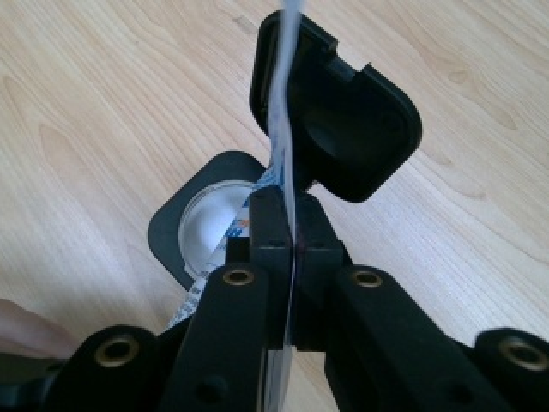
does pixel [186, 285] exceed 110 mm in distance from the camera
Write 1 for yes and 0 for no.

1

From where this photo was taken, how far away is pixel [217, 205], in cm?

Around 19.9 cm

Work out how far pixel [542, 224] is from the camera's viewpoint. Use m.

Around 0.277 m

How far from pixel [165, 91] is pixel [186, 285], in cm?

Around 18.1 cm

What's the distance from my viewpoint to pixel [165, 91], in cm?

Around 29.8 cm

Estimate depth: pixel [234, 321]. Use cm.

Around 6.0 cm

